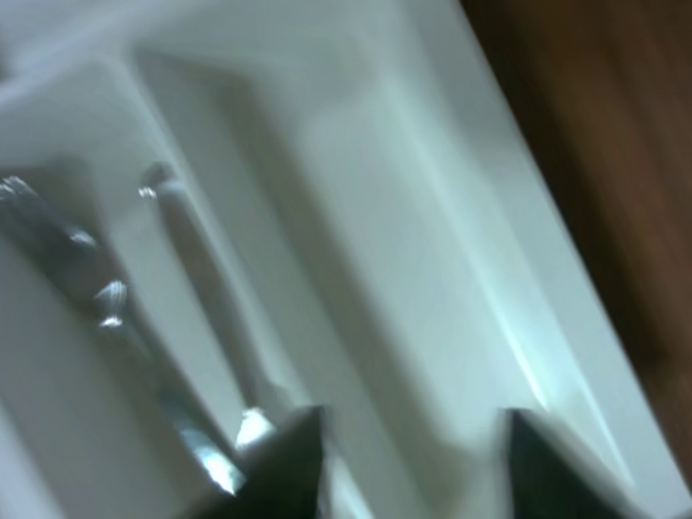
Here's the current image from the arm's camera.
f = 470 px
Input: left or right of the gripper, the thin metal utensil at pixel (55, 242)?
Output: left
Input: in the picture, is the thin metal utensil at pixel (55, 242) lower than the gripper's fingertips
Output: no
